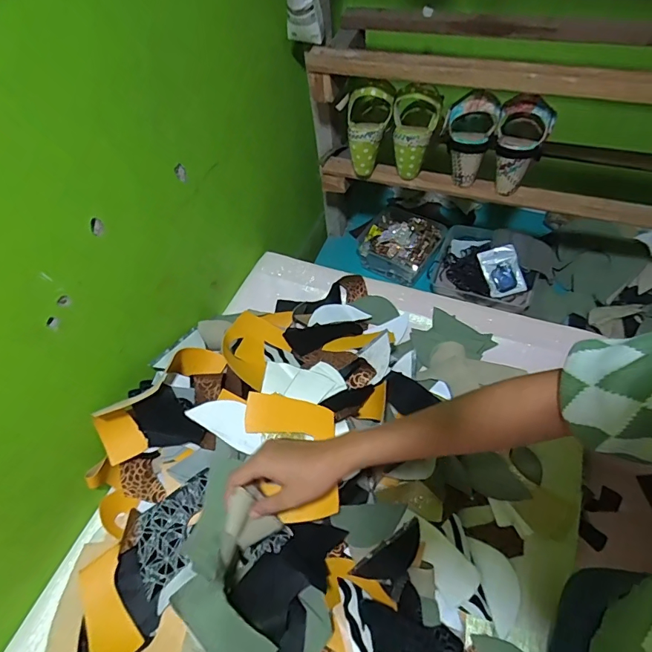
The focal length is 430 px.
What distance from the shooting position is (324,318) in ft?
2.296

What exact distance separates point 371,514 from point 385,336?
9.45 inches

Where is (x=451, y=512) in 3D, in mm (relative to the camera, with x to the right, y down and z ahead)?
(166, 245, 563)

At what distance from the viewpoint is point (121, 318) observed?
558mm

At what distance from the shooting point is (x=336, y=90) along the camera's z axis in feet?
2.313

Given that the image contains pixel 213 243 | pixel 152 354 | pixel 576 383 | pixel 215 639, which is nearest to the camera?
pixel 576 383

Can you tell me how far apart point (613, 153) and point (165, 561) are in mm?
985

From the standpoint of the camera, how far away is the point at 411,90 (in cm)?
67.8

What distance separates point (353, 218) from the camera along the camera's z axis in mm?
1094

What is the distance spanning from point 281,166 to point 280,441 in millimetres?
620

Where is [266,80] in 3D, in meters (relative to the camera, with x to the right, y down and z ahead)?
(-0.104, -0.425, 0.741)

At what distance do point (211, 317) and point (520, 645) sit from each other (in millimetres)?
617

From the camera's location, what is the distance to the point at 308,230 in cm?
100.5

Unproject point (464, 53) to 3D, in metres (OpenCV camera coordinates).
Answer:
(0.237, -0.467, 0.732)

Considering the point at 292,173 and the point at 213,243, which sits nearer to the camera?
the point at 213,243

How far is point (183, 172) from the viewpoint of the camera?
0.569 metres

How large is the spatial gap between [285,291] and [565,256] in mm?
595

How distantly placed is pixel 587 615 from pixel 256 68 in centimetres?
86.8

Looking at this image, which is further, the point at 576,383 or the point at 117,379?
the point at 117,379

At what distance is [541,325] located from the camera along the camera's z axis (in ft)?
2.286

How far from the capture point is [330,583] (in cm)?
49.6

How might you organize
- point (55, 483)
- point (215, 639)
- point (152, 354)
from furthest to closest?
1. point (152, 354)
2. point (55, 483)
3. point (215, 639)

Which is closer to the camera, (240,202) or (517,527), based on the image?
(517,527)
